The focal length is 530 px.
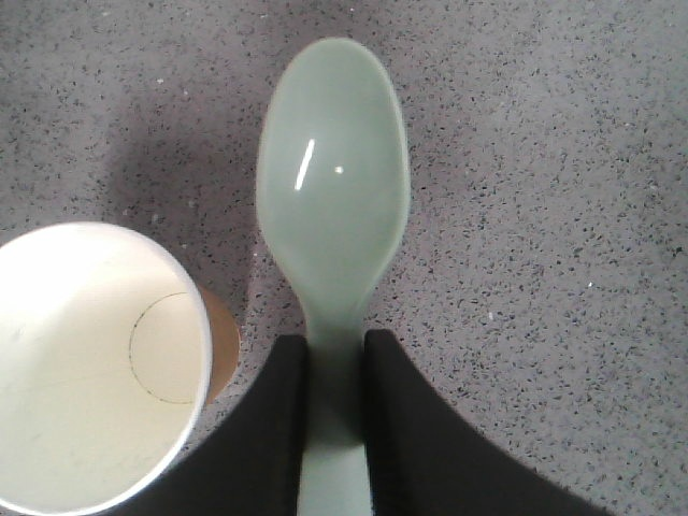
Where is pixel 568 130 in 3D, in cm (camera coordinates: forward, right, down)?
(30.5, 13.5, -6.0)

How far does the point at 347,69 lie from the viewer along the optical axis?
0.470 feet

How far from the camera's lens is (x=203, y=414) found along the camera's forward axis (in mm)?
281

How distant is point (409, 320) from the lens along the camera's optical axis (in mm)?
288

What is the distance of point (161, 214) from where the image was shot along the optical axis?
0.300 meters

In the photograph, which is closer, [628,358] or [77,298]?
[77,298]

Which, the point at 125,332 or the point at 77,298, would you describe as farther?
the point at 125,332

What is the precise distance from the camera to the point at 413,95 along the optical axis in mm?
311

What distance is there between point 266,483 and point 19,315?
162mm

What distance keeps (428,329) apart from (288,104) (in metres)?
0.182

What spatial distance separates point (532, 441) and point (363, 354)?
0.695 ft

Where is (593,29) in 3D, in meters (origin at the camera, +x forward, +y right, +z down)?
(0.318, 0.156, -0.123)

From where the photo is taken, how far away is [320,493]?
0.110 meters

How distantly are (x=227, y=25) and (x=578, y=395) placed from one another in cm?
28.8

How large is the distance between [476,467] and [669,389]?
270 mm

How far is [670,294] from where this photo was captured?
28.9 centimetres

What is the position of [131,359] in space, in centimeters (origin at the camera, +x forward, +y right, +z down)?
(28.4, -10.6, 6.6)

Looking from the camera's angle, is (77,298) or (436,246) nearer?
(77,298)

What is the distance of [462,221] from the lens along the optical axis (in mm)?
297

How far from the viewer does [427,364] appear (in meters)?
0.285
